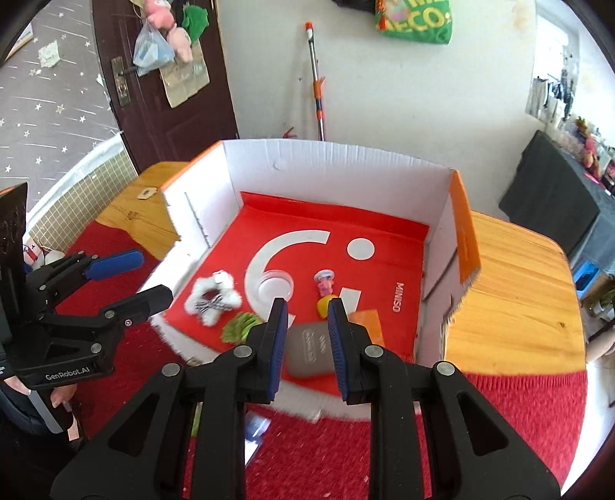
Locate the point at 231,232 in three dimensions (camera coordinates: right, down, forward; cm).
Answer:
(-9.9, -2.9, 30.1)

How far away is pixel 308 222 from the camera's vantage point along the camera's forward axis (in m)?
0.299

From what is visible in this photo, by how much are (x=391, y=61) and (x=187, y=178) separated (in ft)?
3.169

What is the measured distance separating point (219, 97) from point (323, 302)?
4.630ft

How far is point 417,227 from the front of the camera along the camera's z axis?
258mm

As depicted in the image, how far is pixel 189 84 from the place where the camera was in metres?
0.892

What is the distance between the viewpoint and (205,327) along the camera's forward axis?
8.44 inches

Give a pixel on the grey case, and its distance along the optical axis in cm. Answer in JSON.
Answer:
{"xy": [308, 352], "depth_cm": 18.4}

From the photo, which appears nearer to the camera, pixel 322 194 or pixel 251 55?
pixel 322 194

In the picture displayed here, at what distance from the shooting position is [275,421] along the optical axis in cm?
16.6

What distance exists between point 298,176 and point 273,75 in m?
1.077

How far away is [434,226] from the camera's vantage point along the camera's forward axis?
247 mm

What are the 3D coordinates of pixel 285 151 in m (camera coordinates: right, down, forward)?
(-0.024, -0.112, 0.243)

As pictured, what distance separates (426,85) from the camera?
0.697m

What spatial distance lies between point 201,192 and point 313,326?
0.639 ft

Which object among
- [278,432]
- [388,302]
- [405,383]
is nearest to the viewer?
[405,383]

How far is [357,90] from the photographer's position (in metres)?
0.858

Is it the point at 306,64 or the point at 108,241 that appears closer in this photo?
the point at 108,241
